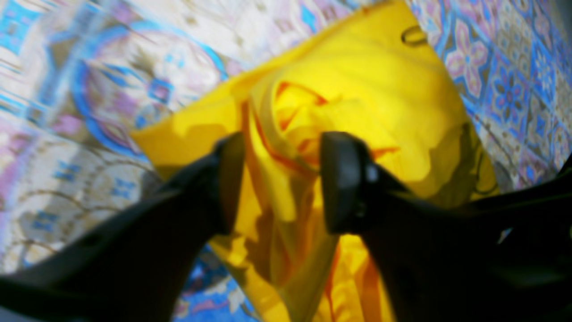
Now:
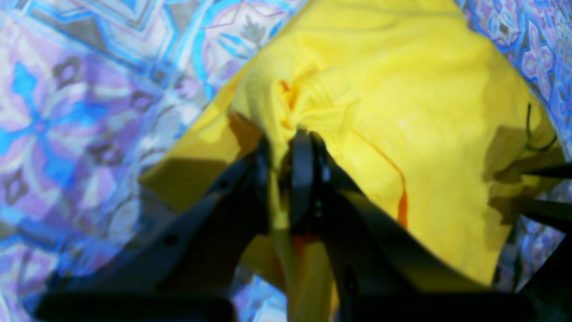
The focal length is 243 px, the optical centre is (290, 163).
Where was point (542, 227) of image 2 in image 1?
hidden
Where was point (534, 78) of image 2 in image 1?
[460, 78]
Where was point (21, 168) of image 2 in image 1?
out of view
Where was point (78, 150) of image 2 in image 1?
out of view
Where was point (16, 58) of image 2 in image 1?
out of view
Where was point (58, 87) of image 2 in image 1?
out of view
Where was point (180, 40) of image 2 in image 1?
[57, 75]
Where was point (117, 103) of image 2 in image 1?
out of view
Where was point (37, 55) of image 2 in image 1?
out of view
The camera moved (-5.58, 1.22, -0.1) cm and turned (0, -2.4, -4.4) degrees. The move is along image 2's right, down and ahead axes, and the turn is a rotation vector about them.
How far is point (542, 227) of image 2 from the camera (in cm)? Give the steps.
Match in image 1: hidden, so can't triangulate
Depth by eye: about 26.8 cm
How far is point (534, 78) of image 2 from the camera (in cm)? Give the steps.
Match in image 1: (460, 78)
Lens distortion: small
Without the rotation = (460, 78) rotated by (0, 2.4, 4.4) degrees = (482, 89)
Parallax in x = 482 - 534 = -52 px
Pixels from centre = 482 - 290 = 192 px
Depth = (focal length * move right - pixels from centre * move ahead) / parallax = (243 * (-5.58) - 192 * (-0.1)) / (-52) = (-1355.94 - (-19.2)) / (-52) = -1336.74 / (-52) = 25.7 cm
